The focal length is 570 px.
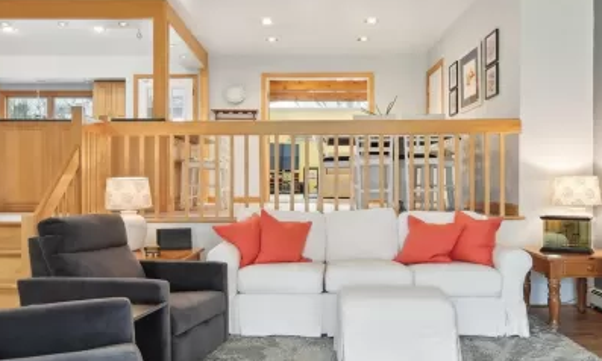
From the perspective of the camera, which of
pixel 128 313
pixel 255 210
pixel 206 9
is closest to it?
pixel 128 313

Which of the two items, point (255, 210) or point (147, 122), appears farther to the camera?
point (147, 122)

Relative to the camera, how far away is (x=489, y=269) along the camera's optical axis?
3995mm

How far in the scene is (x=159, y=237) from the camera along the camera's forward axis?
4711 mm

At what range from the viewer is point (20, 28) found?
7.52 meters

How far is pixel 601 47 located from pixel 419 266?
2526 mm

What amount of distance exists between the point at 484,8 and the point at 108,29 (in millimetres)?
4814

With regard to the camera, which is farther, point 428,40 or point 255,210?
point 428,40

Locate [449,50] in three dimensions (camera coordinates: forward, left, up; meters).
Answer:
(7.53, -1.96, 1.71)

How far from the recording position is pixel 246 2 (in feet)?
20.9

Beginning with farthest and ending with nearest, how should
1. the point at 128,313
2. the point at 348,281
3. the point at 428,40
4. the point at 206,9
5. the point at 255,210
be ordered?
the point at 428,40, the point at 206,9, the point at 255,210, the point at 348,281, the point at 128,313

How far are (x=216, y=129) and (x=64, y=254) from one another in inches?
98.8

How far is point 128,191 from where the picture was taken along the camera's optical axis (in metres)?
4.59

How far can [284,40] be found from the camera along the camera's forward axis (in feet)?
27.1

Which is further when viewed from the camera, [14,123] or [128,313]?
[14,123]

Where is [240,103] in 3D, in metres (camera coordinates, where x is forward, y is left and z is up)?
(9.18, 0.98, 1.23)

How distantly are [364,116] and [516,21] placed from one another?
293 cm

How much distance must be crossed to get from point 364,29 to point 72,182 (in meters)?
4.45

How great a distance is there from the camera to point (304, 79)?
944 cm

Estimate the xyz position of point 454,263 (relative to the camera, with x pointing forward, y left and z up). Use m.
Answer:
(4.16, -1.11, -0.60)

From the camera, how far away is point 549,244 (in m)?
4.43

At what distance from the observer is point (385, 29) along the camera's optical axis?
757 cm

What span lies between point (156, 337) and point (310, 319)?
4.44 feet
